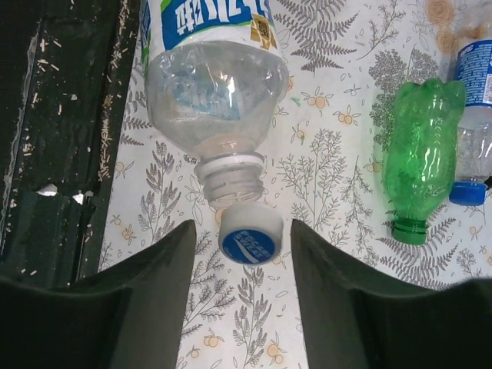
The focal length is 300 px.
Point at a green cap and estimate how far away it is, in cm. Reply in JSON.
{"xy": [409, 231], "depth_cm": 30.2}
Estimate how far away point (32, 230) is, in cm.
27.2
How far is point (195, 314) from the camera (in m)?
0.288
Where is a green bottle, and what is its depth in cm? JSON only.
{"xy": [420, 164], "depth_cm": 28.2}
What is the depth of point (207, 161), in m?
0.130
